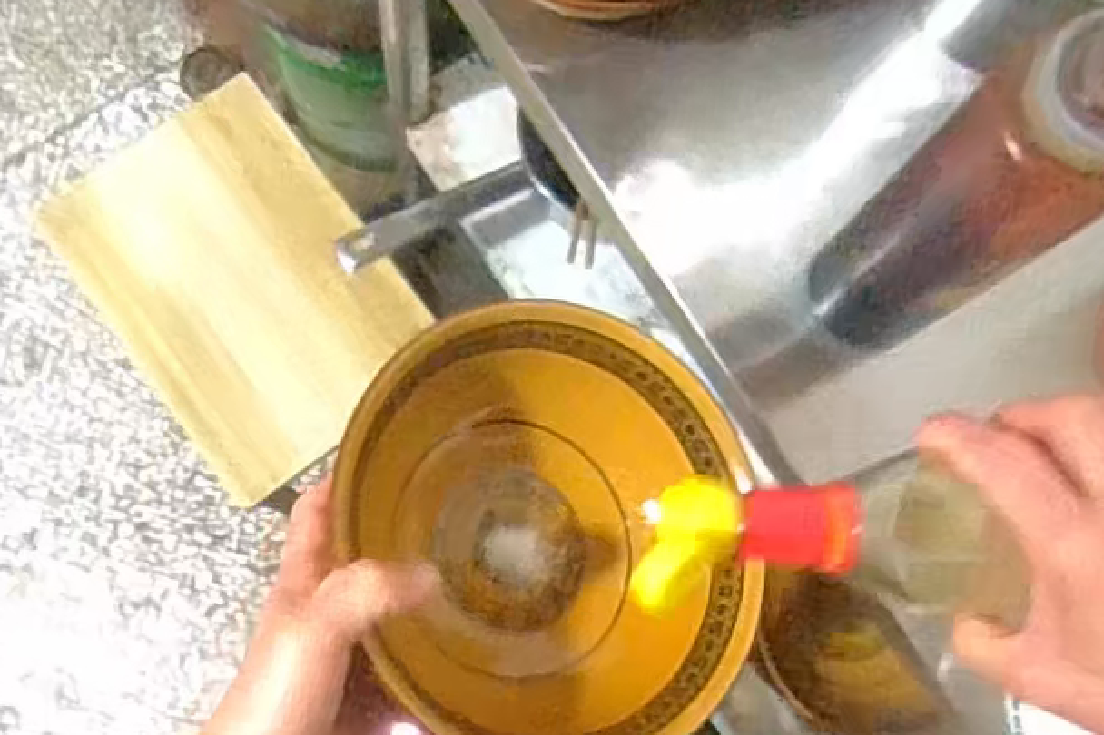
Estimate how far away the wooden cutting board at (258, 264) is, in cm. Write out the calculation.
Edges: (124, 149), (337, 444)
Real span: about 33.4 cm
Span in the image = sqrt((337 - 124)^2 + (444 - 149)^2) = 364 px
Focal length: about 1020 px
Depth = focal length * real span / span in the image = 1020 * 33.4 / 364 = 93.6 cm
